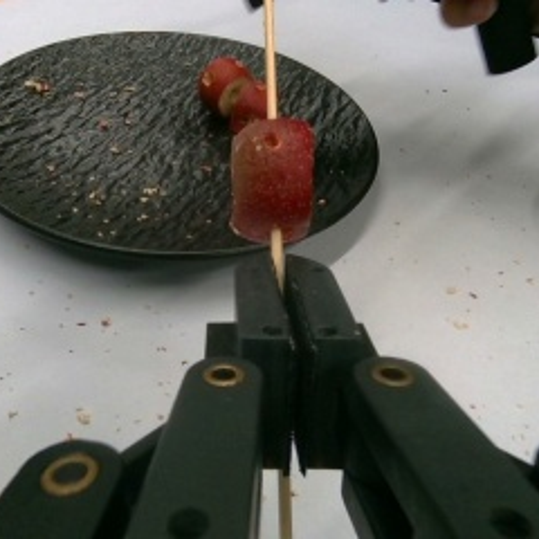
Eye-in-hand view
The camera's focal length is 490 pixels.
more distant of the black textured plate at (90, 142) / the red fruit chunk at (272, 147) = the black textured plate
the red fruit chunk at (272, 147) breadth = 1.6 centimetres
